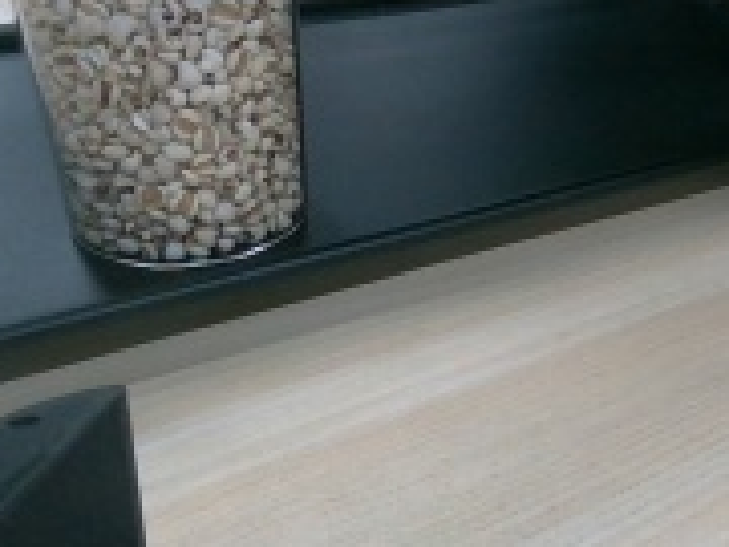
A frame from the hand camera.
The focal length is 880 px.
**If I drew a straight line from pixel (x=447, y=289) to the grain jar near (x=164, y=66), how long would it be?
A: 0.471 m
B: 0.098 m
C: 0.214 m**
B

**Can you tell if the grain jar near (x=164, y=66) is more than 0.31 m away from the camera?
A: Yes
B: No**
B

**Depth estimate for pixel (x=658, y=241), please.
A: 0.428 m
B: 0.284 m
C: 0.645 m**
B

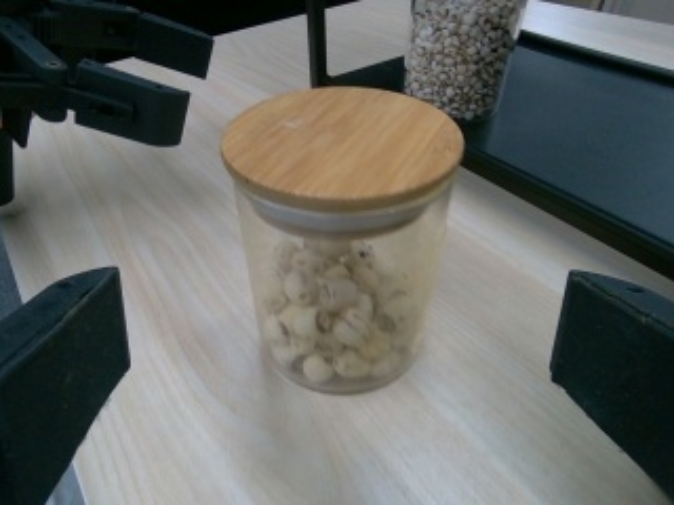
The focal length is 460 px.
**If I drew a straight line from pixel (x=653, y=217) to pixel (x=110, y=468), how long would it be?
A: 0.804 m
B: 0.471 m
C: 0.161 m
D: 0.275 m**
D

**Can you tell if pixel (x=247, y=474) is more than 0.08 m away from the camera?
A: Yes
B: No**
A

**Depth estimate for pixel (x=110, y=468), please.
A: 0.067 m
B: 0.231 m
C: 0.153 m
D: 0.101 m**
C

